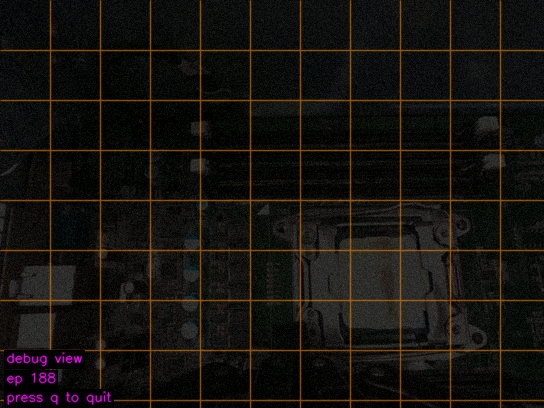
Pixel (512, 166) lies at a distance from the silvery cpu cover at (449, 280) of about 3.0 inches.
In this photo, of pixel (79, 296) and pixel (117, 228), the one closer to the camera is pixel (79, 296).
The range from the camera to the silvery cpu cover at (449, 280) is 6.5 inches.
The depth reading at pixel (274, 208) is 7.0 inches.
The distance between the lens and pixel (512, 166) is 7.2 inches.
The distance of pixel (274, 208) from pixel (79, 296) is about 3.9 inches.
